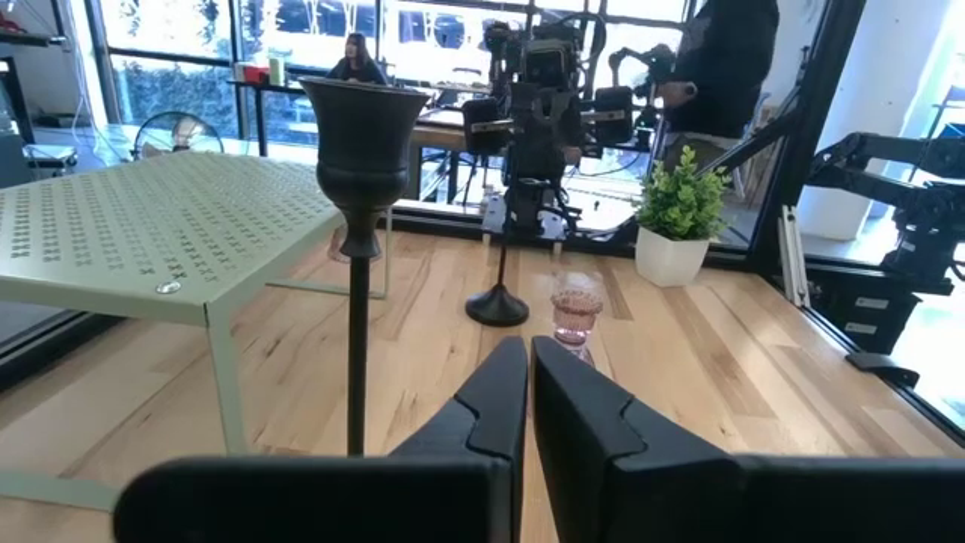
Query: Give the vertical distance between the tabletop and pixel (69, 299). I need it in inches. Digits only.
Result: 5.2
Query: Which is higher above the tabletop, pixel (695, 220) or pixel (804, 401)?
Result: pixel (695, 220)
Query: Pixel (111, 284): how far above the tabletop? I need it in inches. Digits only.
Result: 5.4
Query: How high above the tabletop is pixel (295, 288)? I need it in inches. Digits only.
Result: 0.0
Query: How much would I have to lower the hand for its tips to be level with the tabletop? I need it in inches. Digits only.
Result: 7.4
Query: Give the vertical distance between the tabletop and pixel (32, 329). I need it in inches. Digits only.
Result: 0.9
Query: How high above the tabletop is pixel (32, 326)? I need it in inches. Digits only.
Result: 0.9
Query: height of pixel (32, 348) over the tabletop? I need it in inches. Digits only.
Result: 0.8
